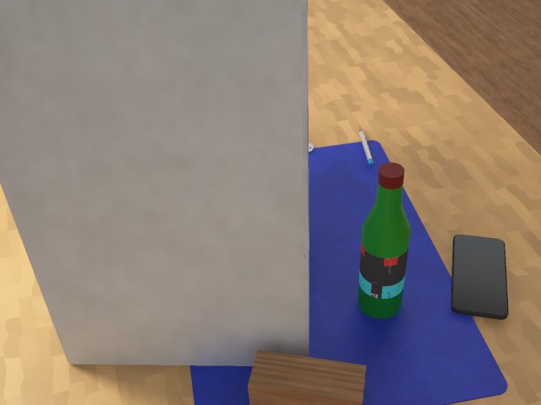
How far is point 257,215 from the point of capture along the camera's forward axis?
28.12 inches

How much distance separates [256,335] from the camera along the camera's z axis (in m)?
0.84

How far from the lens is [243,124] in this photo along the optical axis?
2.105 ft

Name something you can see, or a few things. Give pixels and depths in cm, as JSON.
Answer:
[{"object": "phone", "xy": [479, 277], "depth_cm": 97.2}, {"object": "pencil", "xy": [366, 148], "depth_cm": 121.9}]

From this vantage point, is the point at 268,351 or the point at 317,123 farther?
the point at 317,123

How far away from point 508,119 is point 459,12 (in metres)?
0.92

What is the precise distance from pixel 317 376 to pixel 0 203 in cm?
65.2

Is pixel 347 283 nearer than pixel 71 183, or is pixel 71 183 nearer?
pixel 71 183

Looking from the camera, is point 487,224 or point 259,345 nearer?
point 259,345

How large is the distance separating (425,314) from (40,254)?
19.87 inches

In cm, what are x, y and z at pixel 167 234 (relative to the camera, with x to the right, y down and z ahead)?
(-11.0, 3.5, 73.8)

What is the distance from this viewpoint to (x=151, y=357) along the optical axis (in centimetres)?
87.9

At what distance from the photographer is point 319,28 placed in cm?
160.6

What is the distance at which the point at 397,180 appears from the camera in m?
0.80

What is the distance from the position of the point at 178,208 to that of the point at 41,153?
0.14m

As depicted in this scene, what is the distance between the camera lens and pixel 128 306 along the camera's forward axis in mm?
817

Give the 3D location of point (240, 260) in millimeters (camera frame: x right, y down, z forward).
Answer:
(-33, 64, 758)

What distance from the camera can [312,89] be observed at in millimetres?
1400
